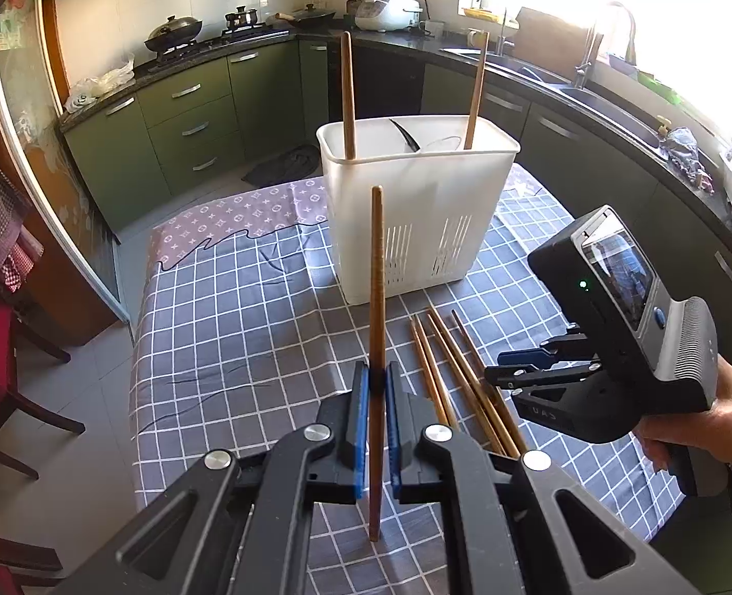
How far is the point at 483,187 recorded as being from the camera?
217mm

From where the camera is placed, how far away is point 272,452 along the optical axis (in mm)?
72

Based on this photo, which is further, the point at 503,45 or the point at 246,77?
the point at 246,77

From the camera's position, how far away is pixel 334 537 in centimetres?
18.2

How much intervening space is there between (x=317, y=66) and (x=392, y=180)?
5.035 ft

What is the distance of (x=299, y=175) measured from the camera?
1639 millimetres

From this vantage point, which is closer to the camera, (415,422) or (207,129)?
(415,422)

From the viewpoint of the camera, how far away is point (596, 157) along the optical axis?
586 millimetres

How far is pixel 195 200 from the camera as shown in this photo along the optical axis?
1.546m

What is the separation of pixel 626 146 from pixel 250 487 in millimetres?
881

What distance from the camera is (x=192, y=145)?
4.317 ft

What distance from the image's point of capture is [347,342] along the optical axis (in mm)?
279

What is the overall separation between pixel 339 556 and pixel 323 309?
0.219 metres

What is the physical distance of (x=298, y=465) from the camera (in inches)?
2.66

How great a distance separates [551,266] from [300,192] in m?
0.352

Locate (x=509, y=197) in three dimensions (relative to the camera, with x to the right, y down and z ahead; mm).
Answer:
(213, -150, 420)

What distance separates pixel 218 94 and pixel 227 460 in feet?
5.569

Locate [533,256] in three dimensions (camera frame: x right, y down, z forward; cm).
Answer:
(8.1, -2.0, 13.6)

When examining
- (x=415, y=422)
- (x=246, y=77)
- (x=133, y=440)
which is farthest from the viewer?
(x=246, y=77)

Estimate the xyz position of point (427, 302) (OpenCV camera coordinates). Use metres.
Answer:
(0.060, 0.005, 0.306)

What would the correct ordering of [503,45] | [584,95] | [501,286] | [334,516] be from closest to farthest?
[334,516] < [501,286] < [584,95] < [503,45]

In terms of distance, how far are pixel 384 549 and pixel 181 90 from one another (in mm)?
1701

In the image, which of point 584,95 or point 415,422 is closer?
point 415,422
